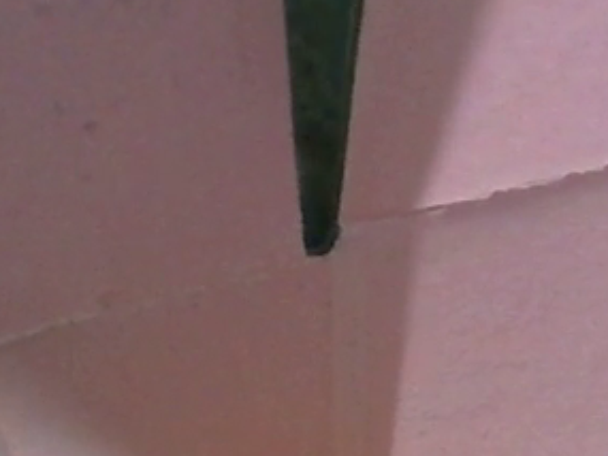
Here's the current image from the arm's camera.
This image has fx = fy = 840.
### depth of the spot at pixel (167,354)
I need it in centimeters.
6.4 centimetres

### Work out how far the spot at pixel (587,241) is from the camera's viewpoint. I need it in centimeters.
7.7 centimetres

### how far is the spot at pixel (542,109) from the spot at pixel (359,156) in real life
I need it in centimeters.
1.6 centimetres

